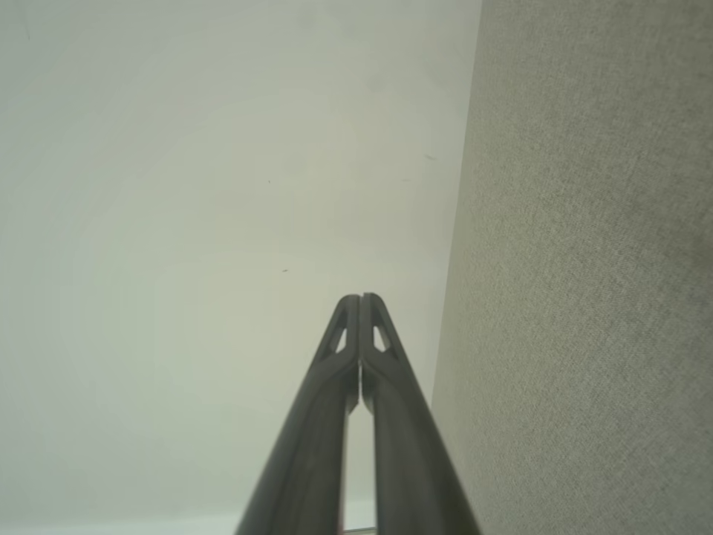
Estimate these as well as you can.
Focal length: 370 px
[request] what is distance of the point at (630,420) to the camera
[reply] 15.8 centimetres
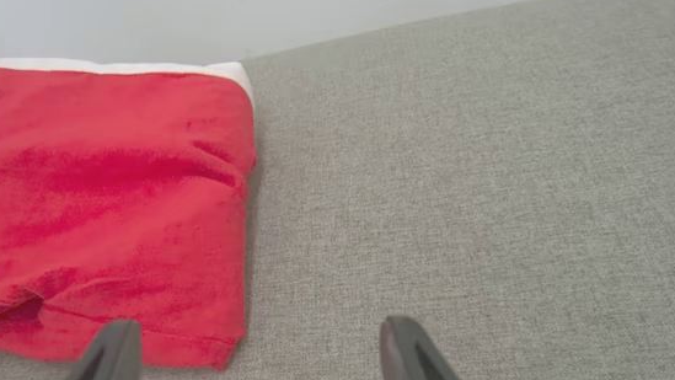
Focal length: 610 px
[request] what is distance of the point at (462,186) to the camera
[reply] 26.1 centimetres
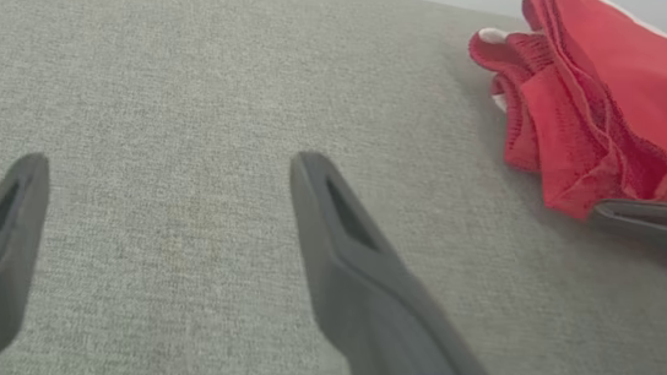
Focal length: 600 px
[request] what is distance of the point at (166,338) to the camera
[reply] 19.2 centimetres
